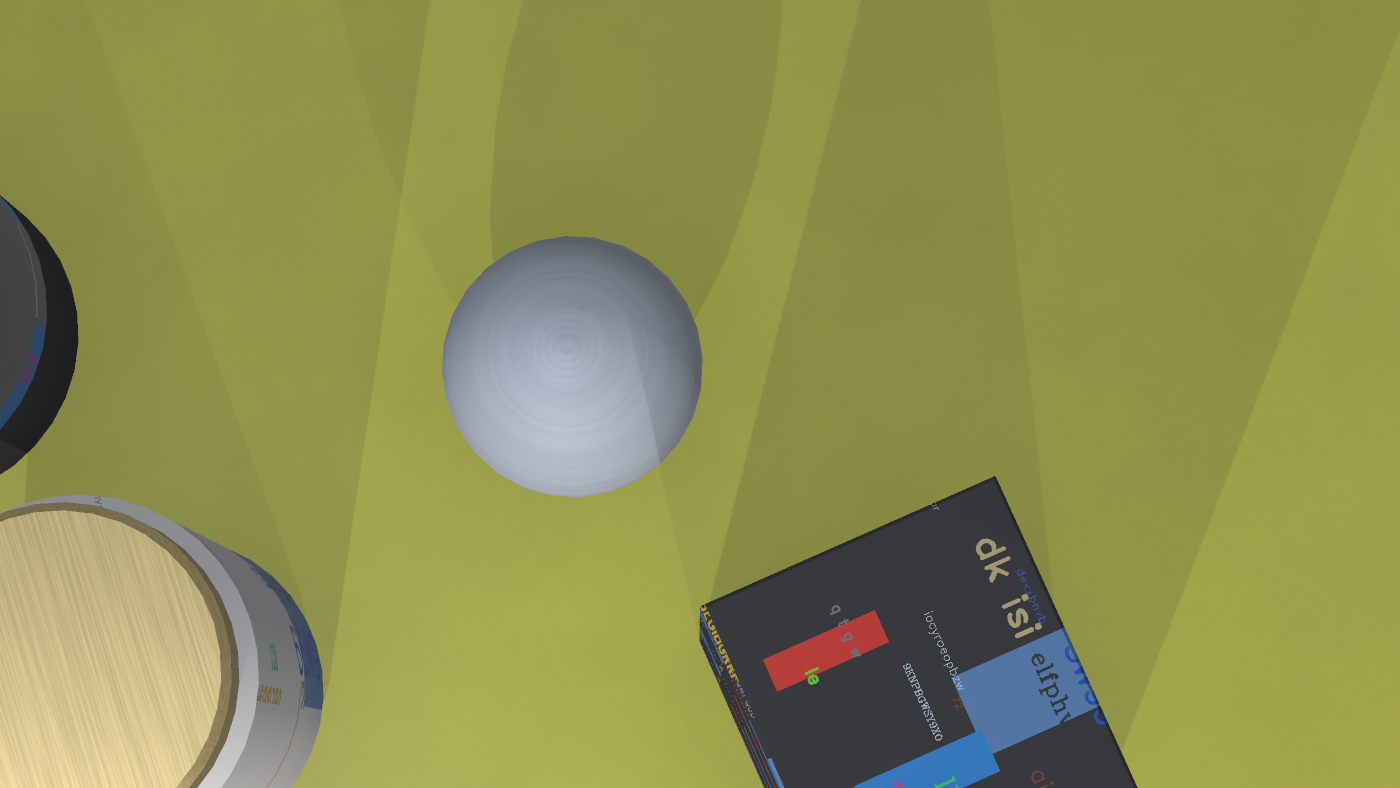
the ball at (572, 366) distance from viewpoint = 74.2cm
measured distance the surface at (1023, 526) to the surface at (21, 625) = 27.6cm
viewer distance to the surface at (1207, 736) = 79.7cm
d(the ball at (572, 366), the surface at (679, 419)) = 3.5cm
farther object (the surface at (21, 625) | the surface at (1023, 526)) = the surface at (1023, 526)
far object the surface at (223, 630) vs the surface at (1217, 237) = the surface at (1217, 237)
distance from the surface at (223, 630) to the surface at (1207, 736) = 27.7cm
